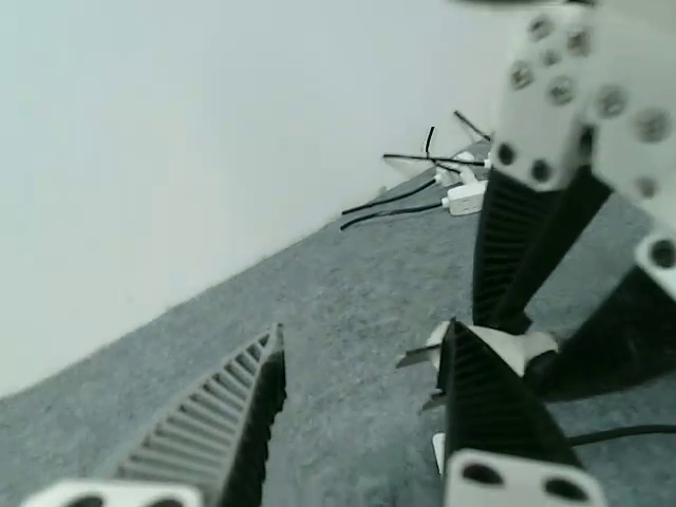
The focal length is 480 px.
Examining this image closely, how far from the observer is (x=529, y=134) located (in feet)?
0.472

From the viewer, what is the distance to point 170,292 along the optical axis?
514 millimetres

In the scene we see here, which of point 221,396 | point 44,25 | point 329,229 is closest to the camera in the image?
point 221,396

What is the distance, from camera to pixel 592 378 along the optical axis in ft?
0.398

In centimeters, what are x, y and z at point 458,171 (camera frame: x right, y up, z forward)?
(15.5, 10.4, 59.9)

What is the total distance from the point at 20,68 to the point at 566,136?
1.402 ft

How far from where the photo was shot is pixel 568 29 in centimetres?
12.7

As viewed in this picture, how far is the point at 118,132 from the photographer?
0.443 meters

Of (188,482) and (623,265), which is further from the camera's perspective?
(623,265)

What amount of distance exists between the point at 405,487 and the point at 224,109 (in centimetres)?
38.8

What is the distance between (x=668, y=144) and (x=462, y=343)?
0.200 ft

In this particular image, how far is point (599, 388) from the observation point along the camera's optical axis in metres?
0.121

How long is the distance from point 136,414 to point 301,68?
0.386 metres

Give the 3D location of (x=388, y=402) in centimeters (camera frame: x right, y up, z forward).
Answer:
(3.8, -10.7, 34.5)

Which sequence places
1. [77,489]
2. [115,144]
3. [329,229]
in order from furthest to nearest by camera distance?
[329,229] > [115,144] > [77,489]

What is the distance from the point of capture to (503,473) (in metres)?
0.073

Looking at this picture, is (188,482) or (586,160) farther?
(586,160)

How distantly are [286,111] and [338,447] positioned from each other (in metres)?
0.363

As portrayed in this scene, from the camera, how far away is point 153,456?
8.0 cm

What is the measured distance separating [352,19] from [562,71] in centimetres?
47.3

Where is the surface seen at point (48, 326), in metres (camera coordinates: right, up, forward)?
(-0.274, -0.069, 0.455)

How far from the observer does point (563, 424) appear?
0.977 ft

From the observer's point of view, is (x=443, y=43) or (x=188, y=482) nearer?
(x=188, y=482)
